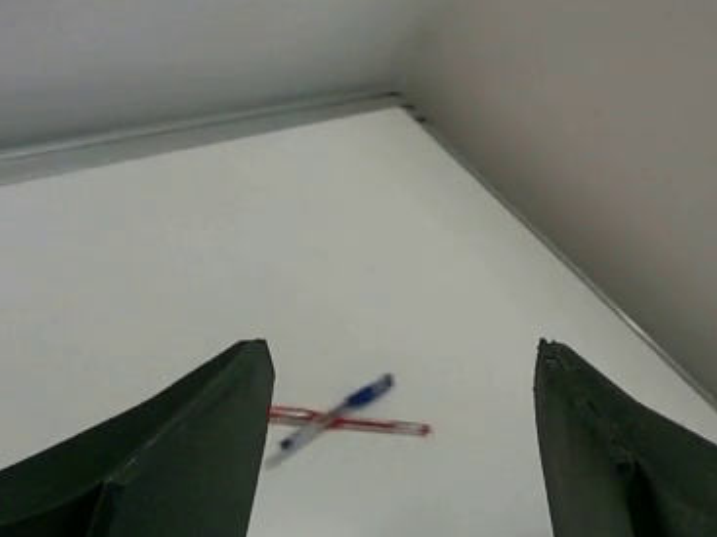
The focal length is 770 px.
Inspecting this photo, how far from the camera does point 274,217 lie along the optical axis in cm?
78.9

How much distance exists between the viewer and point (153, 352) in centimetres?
62.0

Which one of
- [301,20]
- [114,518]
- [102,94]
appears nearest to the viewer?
[114,518]

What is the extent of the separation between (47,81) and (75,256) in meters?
0.184

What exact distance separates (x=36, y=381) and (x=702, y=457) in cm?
55.3

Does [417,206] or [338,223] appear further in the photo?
[417,206]

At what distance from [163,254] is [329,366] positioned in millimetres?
177

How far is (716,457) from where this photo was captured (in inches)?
3.34

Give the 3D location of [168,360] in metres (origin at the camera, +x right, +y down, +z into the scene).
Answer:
(-0.148, 0.073, 0.621)

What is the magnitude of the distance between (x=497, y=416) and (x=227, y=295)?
273 mm

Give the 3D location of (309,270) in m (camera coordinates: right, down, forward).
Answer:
(-0.046, 0.002, 0.755)

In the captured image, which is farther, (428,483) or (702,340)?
(702,340)

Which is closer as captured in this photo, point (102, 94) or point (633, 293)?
point (102, 94)

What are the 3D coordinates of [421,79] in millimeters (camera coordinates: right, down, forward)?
(91, -272, 1096)

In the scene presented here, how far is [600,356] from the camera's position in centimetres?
84.5

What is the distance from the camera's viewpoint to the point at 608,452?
0.088 meters

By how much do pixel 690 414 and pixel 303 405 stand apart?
0.468 meters

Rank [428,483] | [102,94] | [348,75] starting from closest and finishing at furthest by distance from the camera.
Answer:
[428,483] → [102,94] → [348,75]

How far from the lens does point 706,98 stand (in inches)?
32.80

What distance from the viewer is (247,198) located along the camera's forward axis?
0.795m

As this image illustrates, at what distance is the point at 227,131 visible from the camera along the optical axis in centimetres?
87.9

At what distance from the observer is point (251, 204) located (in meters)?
0.789

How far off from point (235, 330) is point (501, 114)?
533mm
